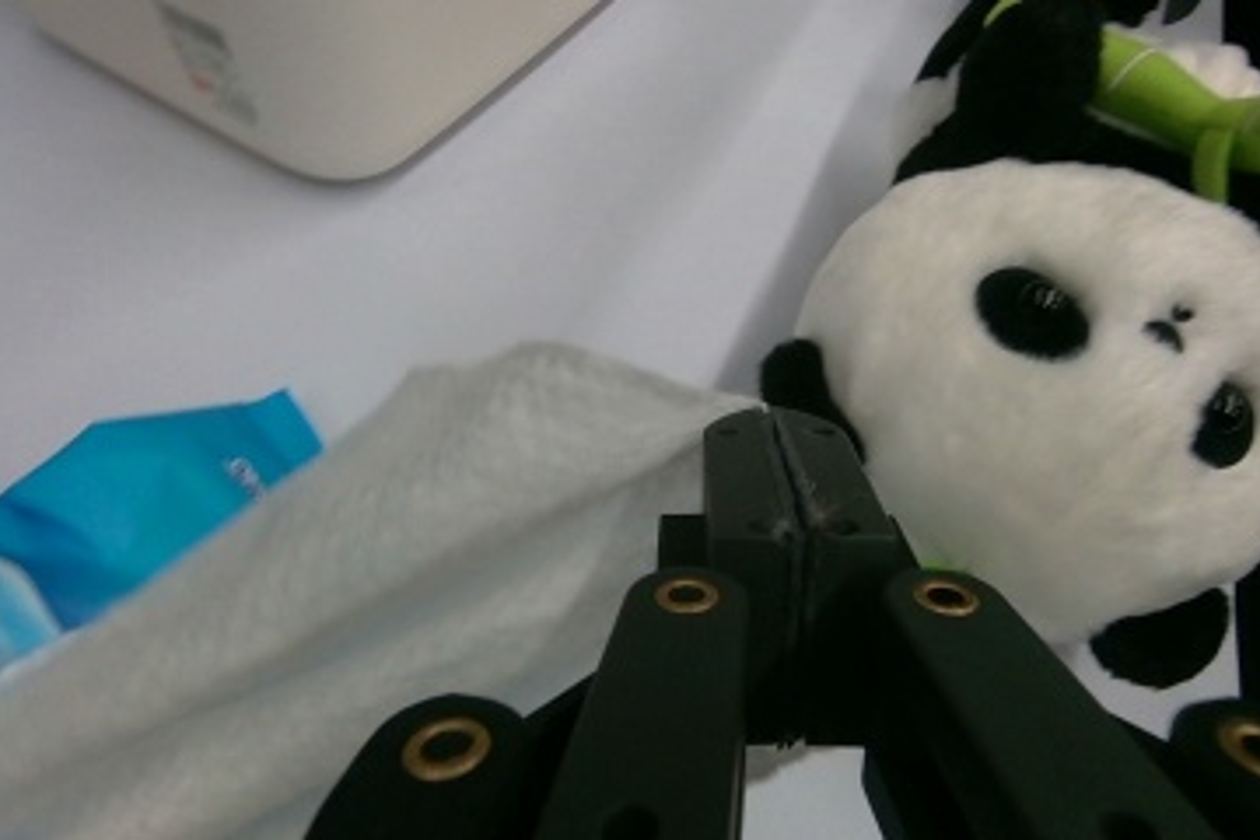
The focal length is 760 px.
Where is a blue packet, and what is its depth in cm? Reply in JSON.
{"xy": [131, 502], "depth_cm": 14.9}
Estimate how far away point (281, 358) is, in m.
0.240
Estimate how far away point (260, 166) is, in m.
0.275
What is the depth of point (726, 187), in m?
0.312
